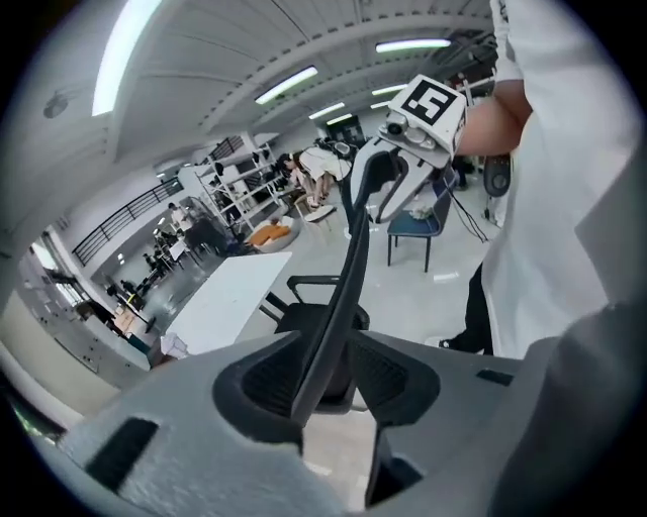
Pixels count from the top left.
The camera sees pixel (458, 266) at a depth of 43.6 inches.
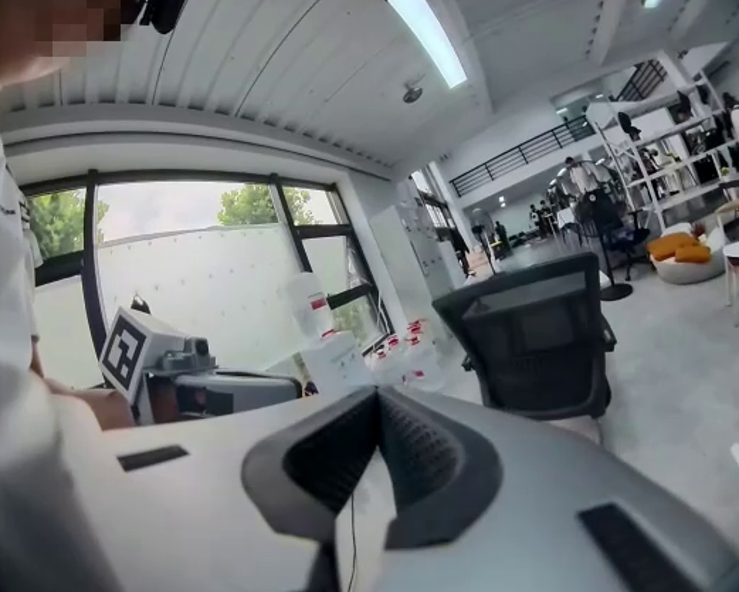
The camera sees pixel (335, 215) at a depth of 106.5 inches.
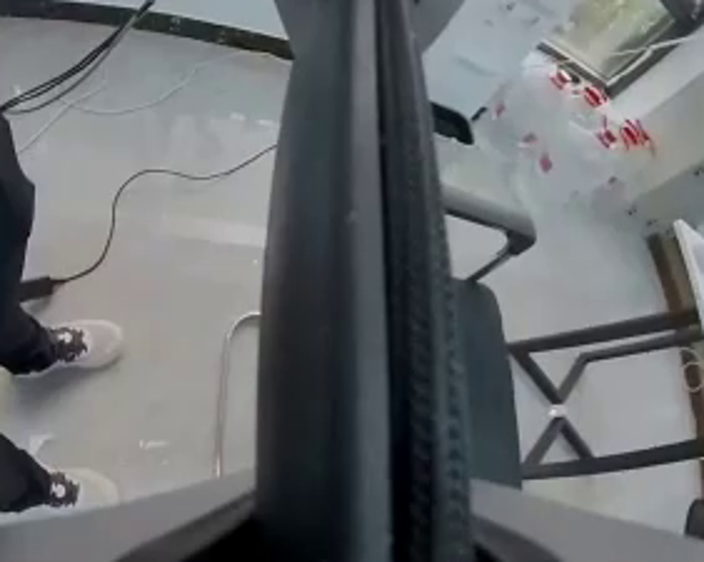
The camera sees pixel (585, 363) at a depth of 58.4 inches.
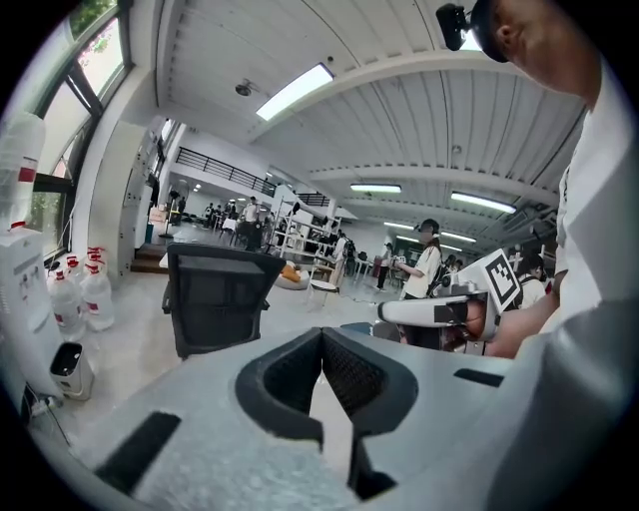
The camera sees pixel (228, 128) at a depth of 87.8 inches.
